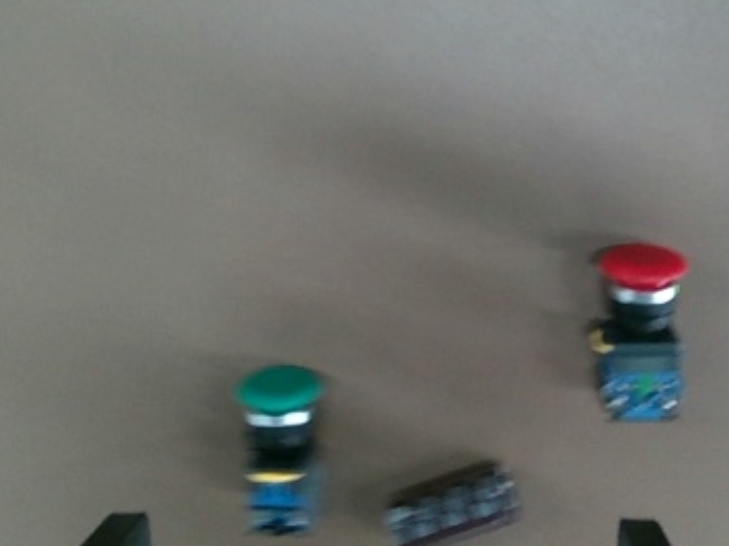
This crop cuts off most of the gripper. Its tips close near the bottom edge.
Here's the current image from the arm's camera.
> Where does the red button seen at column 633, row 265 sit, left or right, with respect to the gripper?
right
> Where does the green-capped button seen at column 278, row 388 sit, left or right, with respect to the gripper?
left
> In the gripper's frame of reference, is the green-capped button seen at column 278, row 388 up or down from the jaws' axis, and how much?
down 3.4cm
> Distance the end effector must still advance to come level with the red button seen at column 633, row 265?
roughly 20.4cm
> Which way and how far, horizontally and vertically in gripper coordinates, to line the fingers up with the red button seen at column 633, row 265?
right 9.9cm and up 2.9cm
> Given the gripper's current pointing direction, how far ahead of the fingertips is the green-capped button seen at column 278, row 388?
roughly 22.0cm
